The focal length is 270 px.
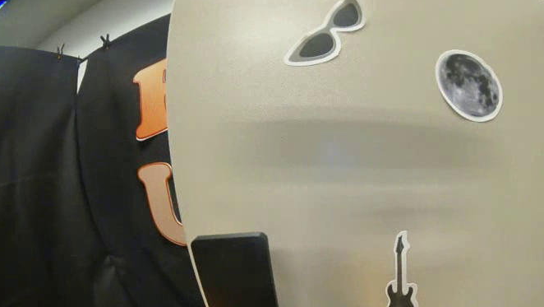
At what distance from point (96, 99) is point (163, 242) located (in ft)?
2.025

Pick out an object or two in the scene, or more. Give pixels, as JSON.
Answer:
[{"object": "guitar", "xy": [400, 280]}, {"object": "moon", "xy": [468, 85]}, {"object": "shoe cabinet door", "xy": [393, 177]}]

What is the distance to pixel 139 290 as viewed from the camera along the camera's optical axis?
2.170 ft

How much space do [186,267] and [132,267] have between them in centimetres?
19.1

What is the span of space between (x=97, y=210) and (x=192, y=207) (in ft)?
2.576

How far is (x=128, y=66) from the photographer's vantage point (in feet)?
2.589

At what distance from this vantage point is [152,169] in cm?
70.8

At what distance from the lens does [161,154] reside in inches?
27.76

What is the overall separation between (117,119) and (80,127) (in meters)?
0.175

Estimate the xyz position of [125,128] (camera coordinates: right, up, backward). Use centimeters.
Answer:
(-45.1, 11.2, -74.8)

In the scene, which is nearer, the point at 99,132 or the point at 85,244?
the point at 85,244

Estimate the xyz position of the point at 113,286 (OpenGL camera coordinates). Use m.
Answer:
(-0.517, -0.430, -0.638)

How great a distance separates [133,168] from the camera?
724mm

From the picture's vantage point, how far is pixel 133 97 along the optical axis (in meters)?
0.757

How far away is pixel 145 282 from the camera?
67.4 cm

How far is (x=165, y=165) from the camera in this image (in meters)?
0.698
